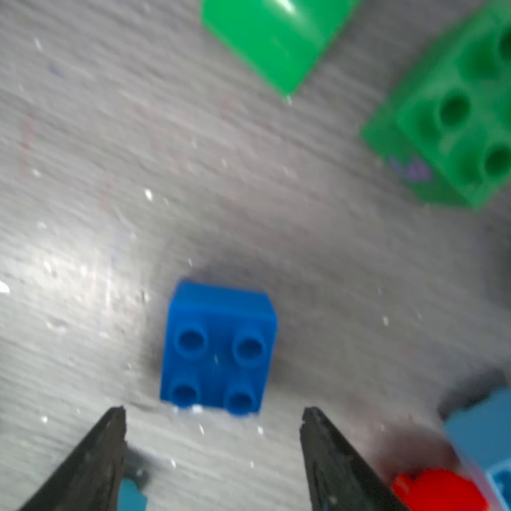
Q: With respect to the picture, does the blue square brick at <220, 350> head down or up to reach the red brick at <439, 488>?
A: Down
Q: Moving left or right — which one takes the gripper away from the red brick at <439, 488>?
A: Left
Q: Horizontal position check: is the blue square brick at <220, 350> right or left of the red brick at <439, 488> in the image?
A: Left
